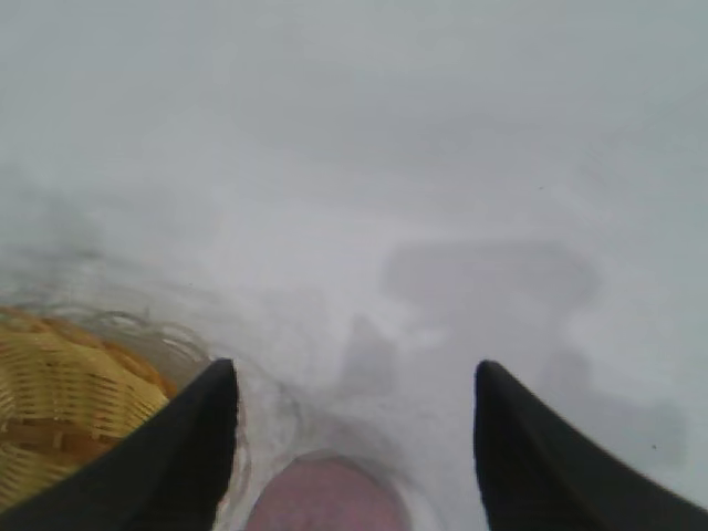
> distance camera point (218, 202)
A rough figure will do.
27 centimetres.
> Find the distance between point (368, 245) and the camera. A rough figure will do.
25 centimetres.
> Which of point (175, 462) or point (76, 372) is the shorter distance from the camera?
Point (175, 462).
